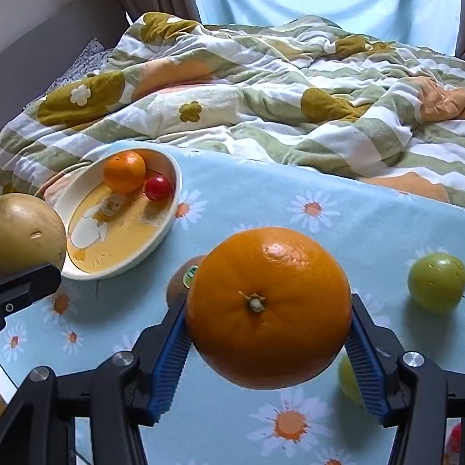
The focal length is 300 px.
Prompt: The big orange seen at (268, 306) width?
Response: It's about 0.053 m across.

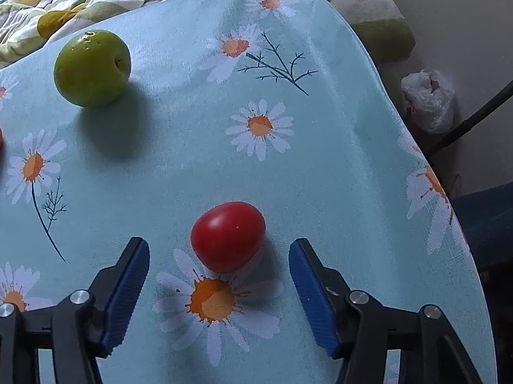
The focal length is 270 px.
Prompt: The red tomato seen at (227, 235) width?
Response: It's about 0.034 m across.

